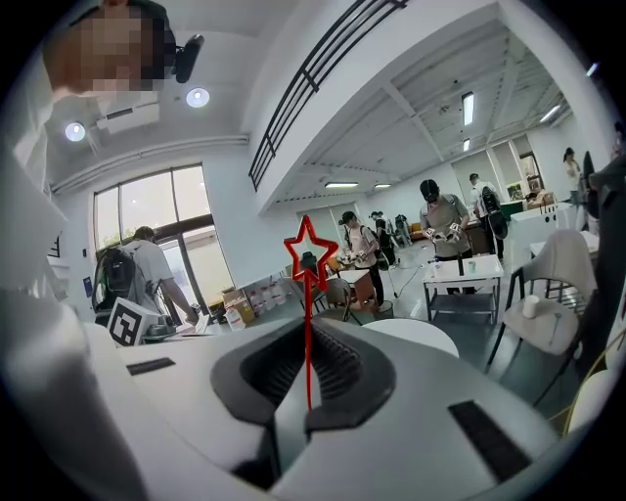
Ranking the surface at (256, 256) and the surface at (432, 273) by depth, the farther comes out as the surface at (256, 256).
The estimated depth of the surface at (197, 127) from the camera is 9.2 feet.
Measured from the camera, the surface at (227, 124) is 10.9 feet away.
The distance of the surface at (427, 146) from the surface at (256, 256) is about 17.9 feet.
From the viewpoint of this photo, the surface at (427, 146) is 9.1 feet away.
